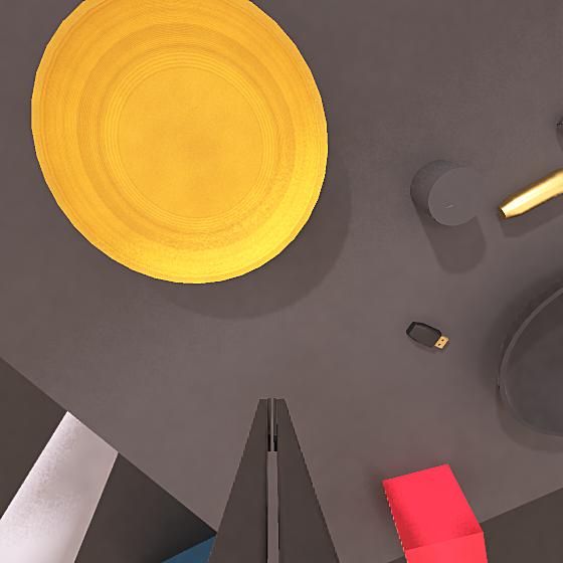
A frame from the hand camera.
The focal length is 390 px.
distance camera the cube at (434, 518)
261 mm
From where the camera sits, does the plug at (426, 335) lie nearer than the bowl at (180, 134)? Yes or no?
No
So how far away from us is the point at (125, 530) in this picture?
1529 mm
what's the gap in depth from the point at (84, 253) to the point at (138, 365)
32 mm
